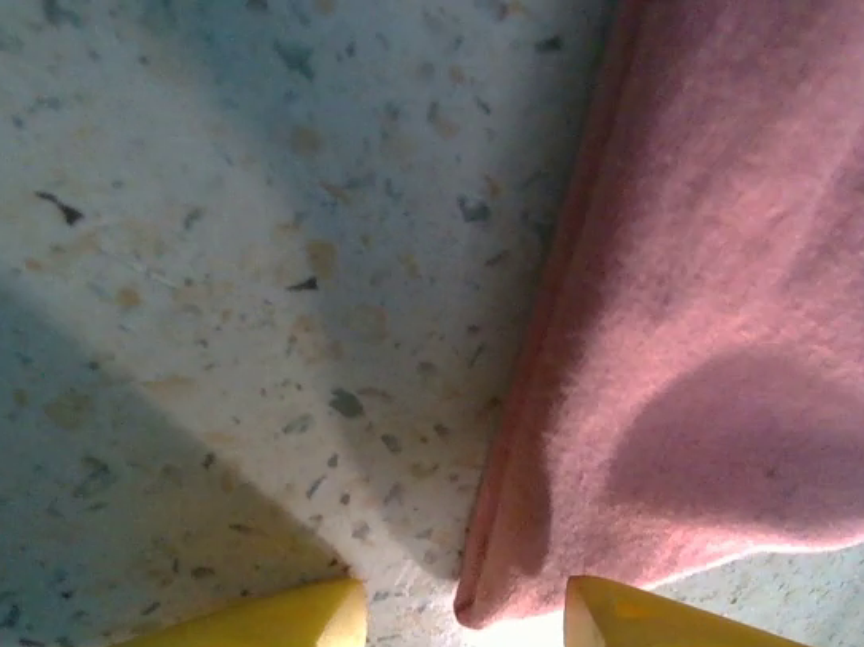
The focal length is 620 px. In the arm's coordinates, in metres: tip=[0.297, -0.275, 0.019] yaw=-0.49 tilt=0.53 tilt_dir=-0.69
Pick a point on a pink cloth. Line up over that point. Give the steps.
Pink cloth: at (735, 388)
Going straight down, the gripper lands at: (440, 577)
Error right in the picture ≈ 0.053 m
Error up in the picture ≈ 0.022 m
Picture right, in the arm's axes = (cos(yaw), sin(yaw)) = (cos(-0.49), sin(-0.49)) = (0.882, -0.471)
Picture up, in the arm's axes = (-sin(yaw), cos(yaw)) = (0.471, 0.882)
Move = error right · picture right + error up · picture up = 0.053 · (0.882, -0.471) + 0.022 · (0.471, 0.882) = (0.057, -0.006) m
New position = tip + move = (0.297, -0.275) + (0.057, -0.006) = (0.354, -0.281) m
Distance to move = √(0.057² + (-0.006)²) = 0.057 m
Lined up before moving (within 0.02 m)? 0.057 ≥ 0.02, so no
